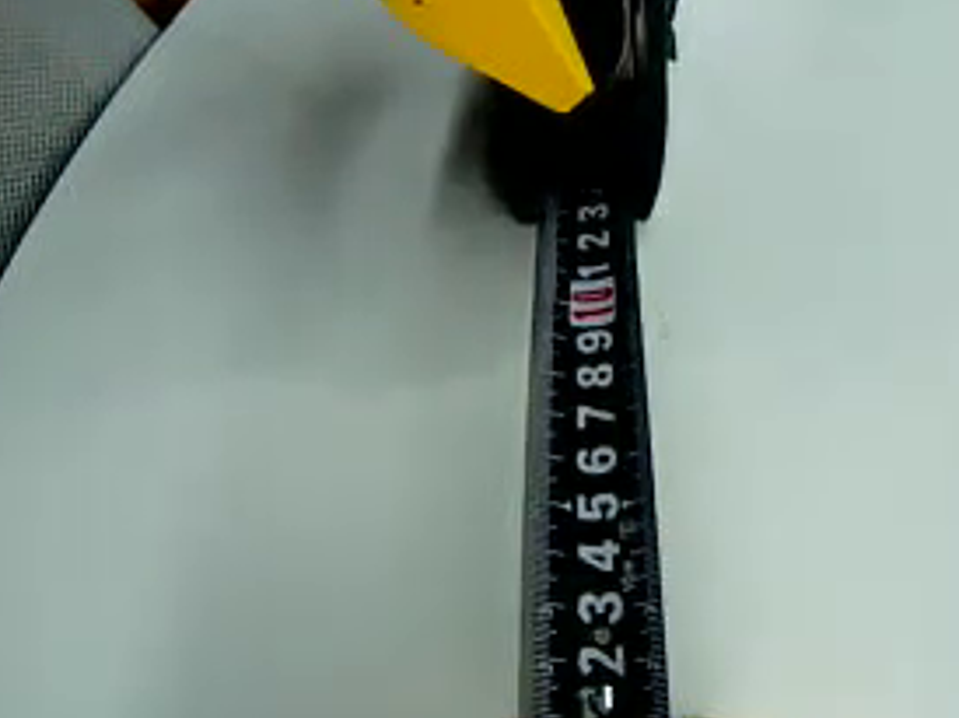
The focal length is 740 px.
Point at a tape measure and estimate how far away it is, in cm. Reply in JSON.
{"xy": [600, 705], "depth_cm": 11.5}
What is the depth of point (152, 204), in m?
0.22
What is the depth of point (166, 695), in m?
0.13
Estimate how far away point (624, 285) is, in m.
0.17
